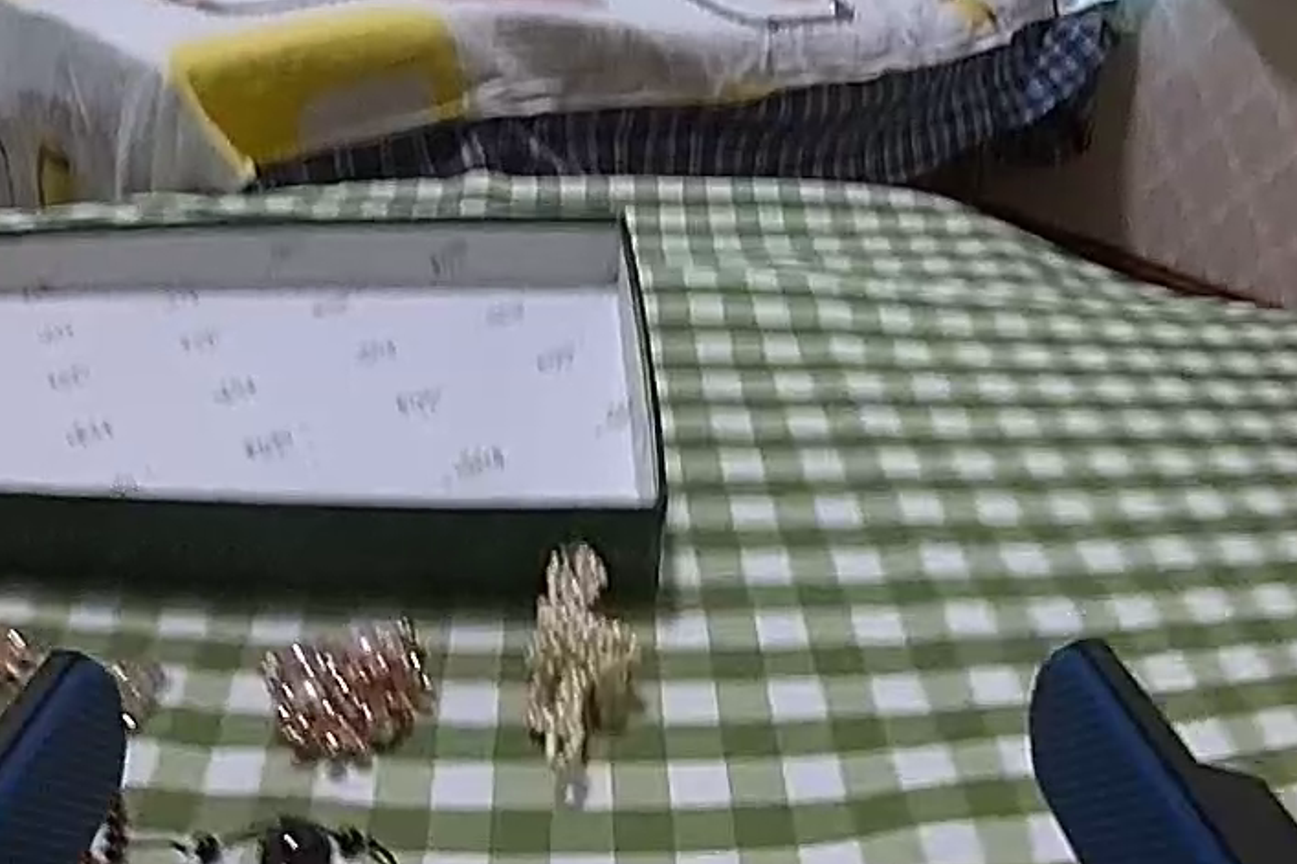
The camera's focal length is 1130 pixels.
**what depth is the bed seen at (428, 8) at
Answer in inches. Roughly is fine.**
32 inches

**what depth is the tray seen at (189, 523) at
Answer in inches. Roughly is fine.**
12 inches

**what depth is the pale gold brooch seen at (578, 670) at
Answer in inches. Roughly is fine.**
11 inches

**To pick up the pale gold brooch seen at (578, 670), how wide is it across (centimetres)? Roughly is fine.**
3 centimetres

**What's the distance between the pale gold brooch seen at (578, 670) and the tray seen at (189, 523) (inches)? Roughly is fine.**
5 inches

